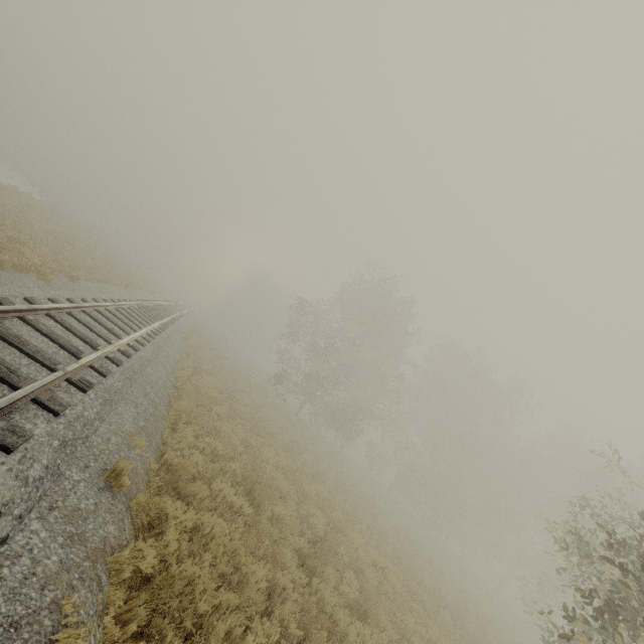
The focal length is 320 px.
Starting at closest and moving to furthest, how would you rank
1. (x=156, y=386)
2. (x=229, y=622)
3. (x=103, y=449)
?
(x=229, y=622) < (x=103, y=449) < (x=156, y=386)

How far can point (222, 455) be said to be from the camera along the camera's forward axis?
9.37 m

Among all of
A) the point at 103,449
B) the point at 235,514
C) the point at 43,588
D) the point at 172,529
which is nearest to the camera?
the point at 43,588

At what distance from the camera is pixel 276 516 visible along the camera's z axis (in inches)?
335

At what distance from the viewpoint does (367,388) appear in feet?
105

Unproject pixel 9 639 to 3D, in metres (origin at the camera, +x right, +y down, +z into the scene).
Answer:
(-2.30, 2.34, 2.37)

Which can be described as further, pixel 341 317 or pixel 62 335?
pixel 341 317

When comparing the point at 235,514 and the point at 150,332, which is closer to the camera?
the point at 235,514

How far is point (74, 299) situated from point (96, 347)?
335 cm

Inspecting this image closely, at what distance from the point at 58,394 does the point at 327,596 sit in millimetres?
6169

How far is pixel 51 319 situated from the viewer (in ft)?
24.8

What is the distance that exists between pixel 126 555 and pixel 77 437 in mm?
1996

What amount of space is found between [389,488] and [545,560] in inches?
566

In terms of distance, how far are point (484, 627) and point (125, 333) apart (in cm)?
1834

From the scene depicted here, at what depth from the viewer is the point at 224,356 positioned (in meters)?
31.4

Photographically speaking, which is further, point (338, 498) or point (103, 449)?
point (338, 498)

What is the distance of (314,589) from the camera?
6496mm

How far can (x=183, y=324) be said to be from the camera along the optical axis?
1148 inches

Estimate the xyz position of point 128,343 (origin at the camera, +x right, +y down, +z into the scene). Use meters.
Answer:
(-6.18, 0.69, 10.28)

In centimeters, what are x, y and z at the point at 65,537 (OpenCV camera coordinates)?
(-269, 226, 338)
